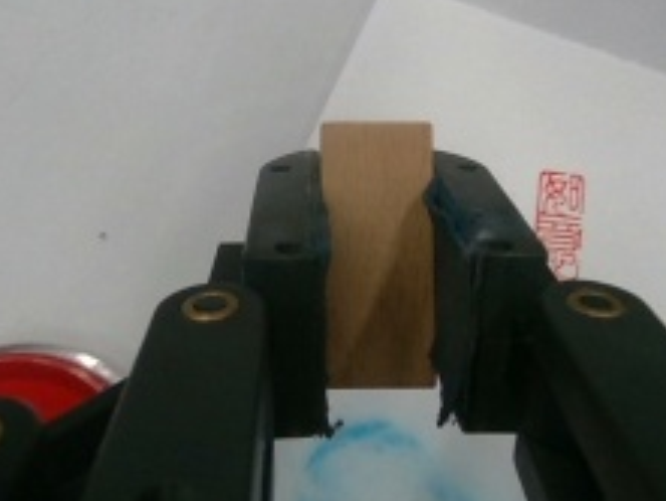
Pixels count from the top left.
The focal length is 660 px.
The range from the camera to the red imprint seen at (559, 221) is 7 inches.
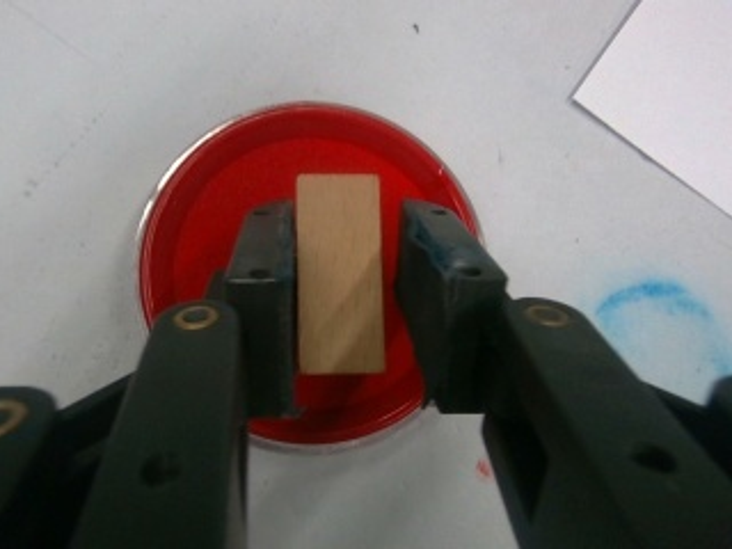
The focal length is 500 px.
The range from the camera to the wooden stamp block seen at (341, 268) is 3 inches.
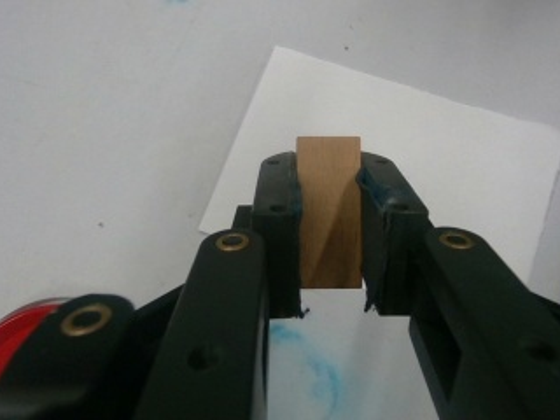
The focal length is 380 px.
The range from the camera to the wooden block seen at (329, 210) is 4 inches.
